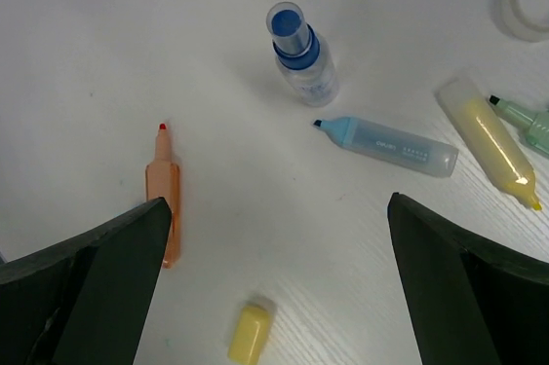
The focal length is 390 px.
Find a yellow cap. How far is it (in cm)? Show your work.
Position in the image: (249, 337)
Edges: (240, 363), (260, 307)
Size in the image = √((260 - 240)² + (363 - 307)²) = 59 px
Real size ≈ 4.2 cm
Depth = focal length · real size / size in the image = 390 · 4.2 / 59 = 27.8 cm
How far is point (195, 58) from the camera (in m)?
0.32
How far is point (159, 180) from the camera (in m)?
0.30
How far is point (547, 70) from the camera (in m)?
0.26
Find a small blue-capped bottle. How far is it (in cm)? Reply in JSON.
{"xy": [303, 54], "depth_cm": 19.3}
